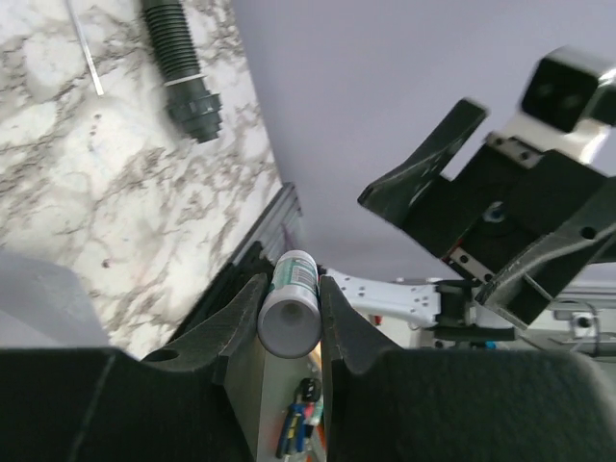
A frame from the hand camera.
I'd like to know the distance between the spot at [163, 104] and the tube @ [290, 313].
A. 82 cm
B. 26 cm
C. 145 cm
D. 46 cm
D
How far apart are the spot at [176, 305] and the spot at [20, 164] in real space, point to point?
A. 25 cm
B. 12 cm
C. 54 cm
A
Which one is less deep in the scene, the spot at [176, 305] or the tube @ [290, 313]?
A. the spot at [176, 305]
B. the tube @ [290, 313]
B
The spot at [46, 223] is how far from the camera?
A. 16 cm
B. 34 cm
C. 7 cm
B
What's the distance from my viewpoint to the spot at [185, 278]?
A. 79 cm
B. 53 cm
B
